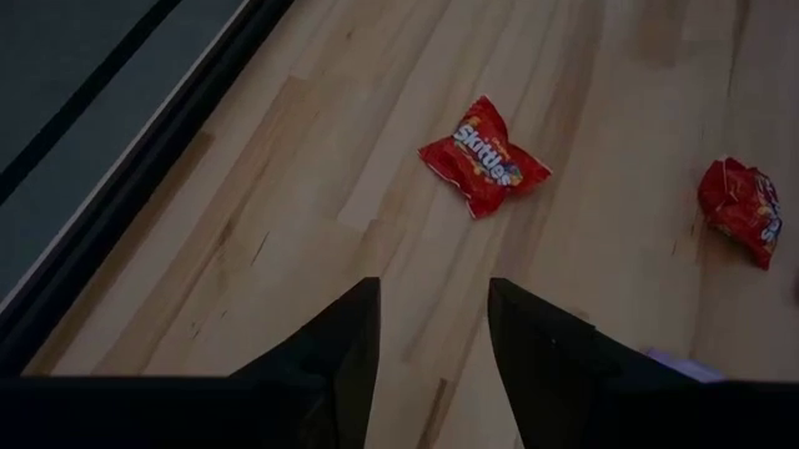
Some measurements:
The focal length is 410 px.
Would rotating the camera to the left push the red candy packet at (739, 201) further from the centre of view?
yes

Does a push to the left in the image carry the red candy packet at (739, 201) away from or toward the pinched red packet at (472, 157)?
toward

